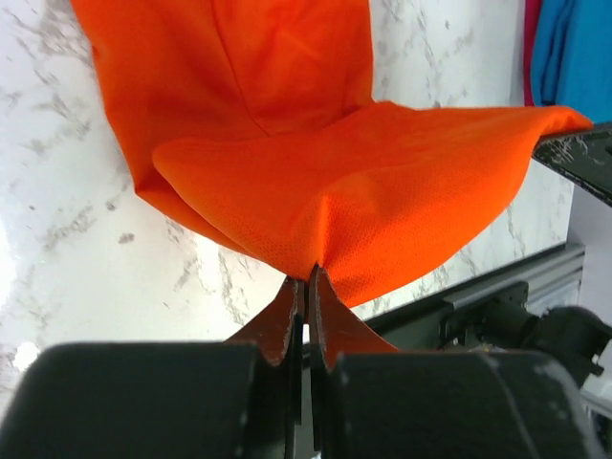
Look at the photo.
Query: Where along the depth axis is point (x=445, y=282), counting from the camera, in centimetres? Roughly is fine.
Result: I'd say 49 centimetres.
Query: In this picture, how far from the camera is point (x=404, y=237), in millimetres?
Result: That's 163 millimetres.
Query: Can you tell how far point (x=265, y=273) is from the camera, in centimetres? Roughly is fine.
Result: The depth is 34 centimetres.
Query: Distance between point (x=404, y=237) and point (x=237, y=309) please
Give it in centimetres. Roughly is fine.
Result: I get 21 centimetres.
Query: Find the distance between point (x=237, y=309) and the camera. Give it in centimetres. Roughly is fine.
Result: The camera is 33 centimetres from point (x=237, y=309).
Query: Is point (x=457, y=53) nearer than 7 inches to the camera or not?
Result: No.
